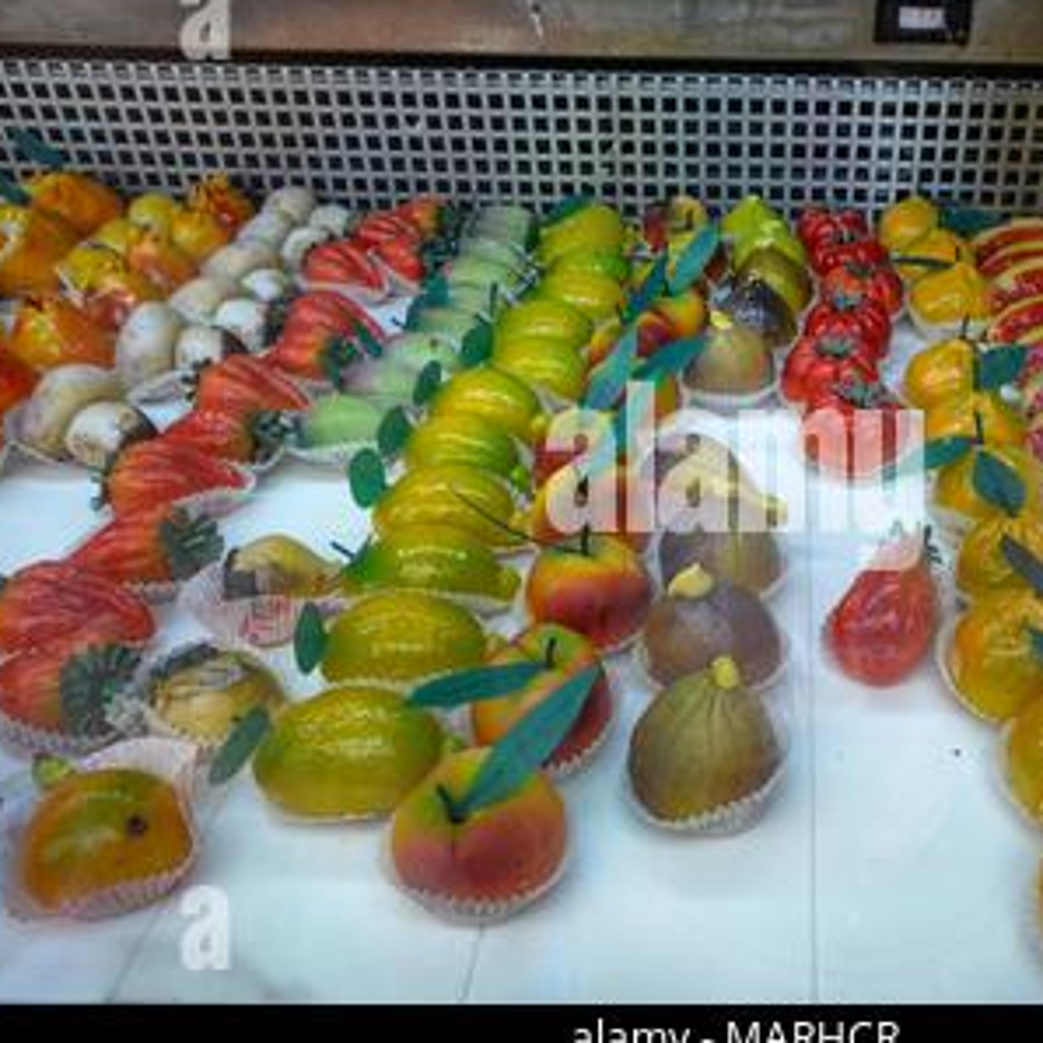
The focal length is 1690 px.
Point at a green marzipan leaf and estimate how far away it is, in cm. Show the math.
Location: (526, 747)
Edges: (460, 817), (596, 670)
Apparent size = sqrt((596 - 460)^2 + (817 - 670)^2) = 200 px
Real size ≈ 4.6 cm
Depth = focal length * real size / apparent size = 1690 * 4.6 / 200 = 38.9 cm
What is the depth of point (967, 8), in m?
0.627
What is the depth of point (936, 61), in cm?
65.0
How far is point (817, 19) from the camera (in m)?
0.637
